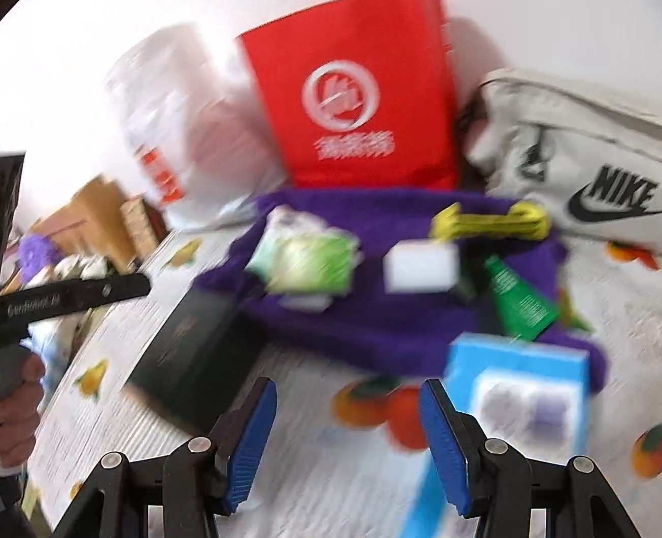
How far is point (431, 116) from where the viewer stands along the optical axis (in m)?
0.29

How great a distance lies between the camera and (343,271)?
0.28m

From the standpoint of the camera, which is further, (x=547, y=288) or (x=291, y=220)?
(x=291, y=220)

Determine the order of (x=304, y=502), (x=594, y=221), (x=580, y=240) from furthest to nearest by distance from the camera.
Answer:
(x=580, y=240) → (x=594, y=221) → (x=304, y=502)

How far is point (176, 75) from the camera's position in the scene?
12.03 inches

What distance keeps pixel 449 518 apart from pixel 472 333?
15.3 cm

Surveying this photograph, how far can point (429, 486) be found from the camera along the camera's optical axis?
11.9cm

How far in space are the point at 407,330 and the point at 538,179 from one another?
0.22 meters

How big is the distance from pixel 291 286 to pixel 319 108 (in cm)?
21.7

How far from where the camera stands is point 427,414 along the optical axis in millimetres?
99

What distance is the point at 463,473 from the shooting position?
0.198 ft

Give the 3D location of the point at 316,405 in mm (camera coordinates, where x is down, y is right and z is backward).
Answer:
(107, -12, -229)

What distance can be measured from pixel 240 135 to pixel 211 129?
0.05 meters

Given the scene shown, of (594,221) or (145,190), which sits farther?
(145,190)

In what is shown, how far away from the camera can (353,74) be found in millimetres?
294

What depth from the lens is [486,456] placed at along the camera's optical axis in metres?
0.06

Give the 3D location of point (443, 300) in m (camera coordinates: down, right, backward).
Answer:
(0.027, 0.100, -0.265)
